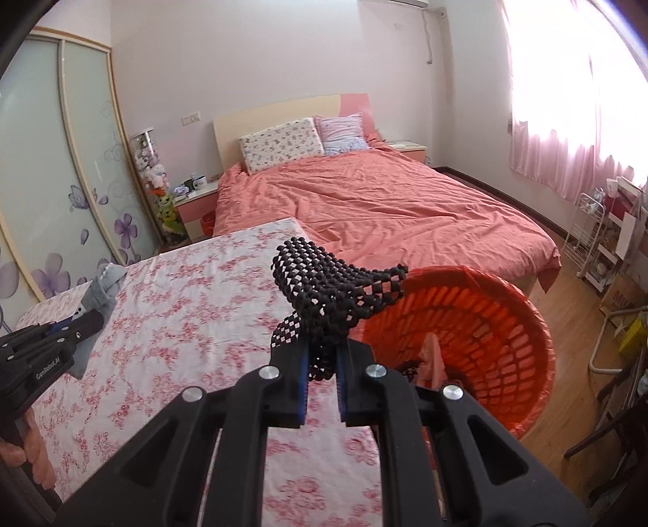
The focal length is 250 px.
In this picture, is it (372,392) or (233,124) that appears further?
(233,124)

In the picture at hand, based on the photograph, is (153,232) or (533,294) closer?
(533,294)

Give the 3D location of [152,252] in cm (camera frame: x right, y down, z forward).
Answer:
(-160.9, -11.5, 195.3)

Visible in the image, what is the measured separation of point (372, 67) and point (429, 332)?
261.6 centimetres

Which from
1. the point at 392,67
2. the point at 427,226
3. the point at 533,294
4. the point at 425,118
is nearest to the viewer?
the point at 427,226

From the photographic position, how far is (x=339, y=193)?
4.258ft

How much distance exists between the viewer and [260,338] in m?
0.29

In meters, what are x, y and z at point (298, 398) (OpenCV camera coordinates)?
(-0.008, 0.043, 0.072)

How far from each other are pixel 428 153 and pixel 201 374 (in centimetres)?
316.7

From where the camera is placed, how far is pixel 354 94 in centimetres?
199.5

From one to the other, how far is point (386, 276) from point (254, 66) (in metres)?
2.43

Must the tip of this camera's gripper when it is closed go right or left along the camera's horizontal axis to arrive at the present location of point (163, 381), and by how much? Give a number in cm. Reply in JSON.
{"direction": "left", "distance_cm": 19.9}

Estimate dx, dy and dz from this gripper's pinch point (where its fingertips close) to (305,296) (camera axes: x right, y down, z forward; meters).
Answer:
(-0.009, -0.022, -0.019)

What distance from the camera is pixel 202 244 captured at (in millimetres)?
501

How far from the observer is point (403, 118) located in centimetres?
231.7

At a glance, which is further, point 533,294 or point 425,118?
point 425,118

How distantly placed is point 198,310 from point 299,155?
1.86m

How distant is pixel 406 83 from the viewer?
2.08 metres

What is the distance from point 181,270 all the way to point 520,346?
60.1cm

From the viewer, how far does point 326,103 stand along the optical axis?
6.443ft

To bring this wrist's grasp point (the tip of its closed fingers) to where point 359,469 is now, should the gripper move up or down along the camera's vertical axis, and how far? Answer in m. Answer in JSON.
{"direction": "down", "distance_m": 0.136}

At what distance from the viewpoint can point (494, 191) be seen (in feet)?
7.07

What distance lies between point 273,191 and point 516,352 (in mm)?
1453

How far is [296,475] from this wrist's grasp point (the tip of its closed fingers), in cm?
14.9

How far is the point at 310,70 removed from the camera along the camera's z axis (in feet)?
5.90

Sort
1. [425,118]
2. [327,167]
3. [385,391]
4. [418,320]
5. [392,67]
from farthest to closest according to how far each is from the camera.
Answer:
[425,118]
[392,67]
[327,167]
[418,320]
[385,391]

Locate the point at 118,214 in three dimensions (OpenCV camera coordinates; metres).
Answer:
(-1.612, -0.396, 1.442)
